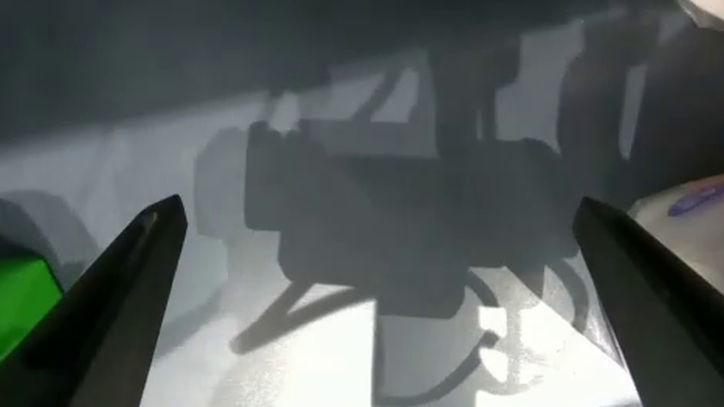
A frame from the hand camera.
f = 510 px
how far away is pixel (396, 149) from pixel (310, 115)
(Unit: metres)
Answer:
Approx. 0.033 m.
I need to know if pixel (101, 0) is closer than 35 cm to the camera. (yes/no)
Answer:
Yes.
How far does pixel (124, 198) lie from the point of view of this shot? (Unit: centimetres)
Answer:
Approx. 19.2 cm.
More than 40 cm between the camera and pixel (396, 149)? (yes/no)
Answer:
No.
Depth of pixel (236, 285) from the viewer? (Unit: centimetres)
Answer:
Approx. 18.8 cm.
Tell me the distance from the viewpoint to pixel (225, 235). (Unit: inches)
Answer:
Approx. 7.4 in.
